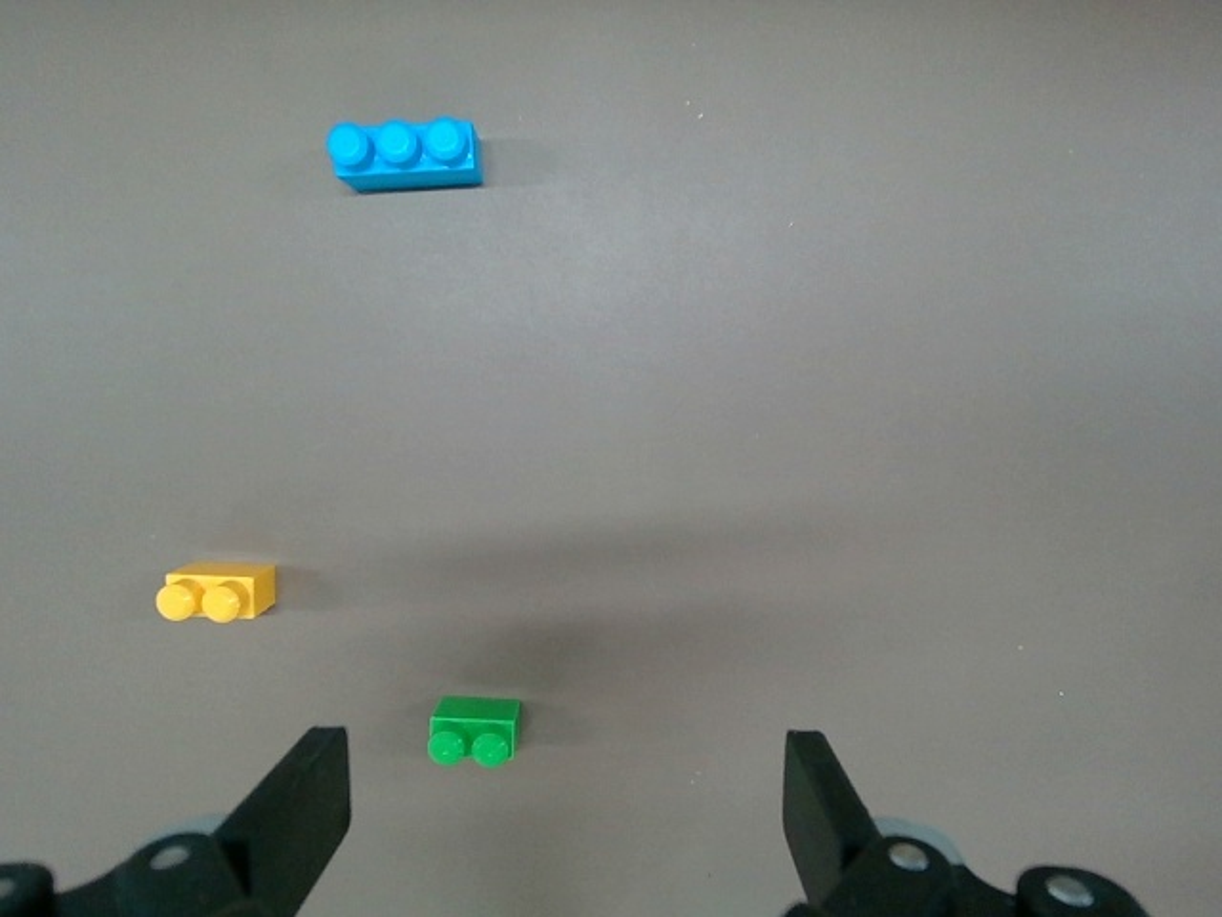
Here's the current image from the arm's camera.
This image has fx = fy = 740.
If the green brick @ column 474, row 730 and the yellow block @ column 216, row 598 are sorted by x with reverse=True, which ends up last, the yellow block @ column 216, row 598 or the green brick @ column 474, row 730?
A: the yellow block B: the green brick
A
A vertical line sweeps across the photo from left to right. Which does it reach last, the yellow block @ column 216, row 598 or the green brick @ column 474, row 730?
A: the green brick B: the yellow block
A
